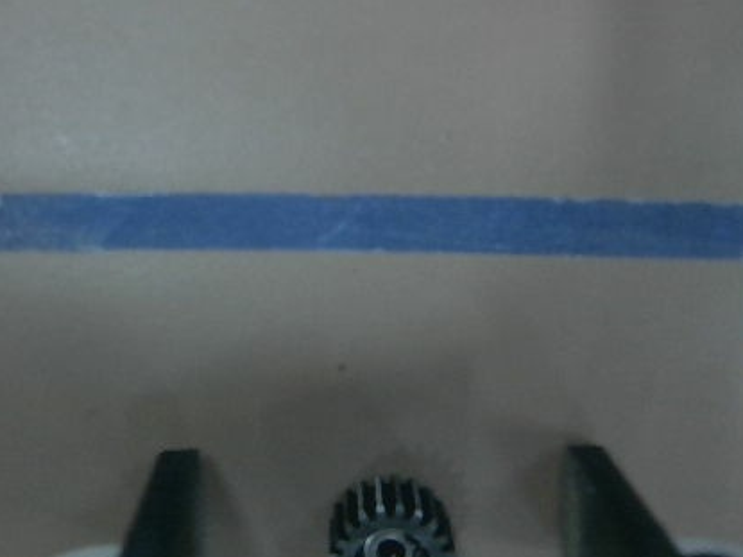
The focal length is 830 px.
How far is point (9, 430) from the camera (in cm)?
15.0
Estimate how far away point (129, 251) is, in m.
0.144
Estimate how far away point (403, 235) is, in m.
0.142
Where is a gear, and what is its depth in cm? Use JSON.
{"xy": [391, 536], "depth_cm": 14.4}
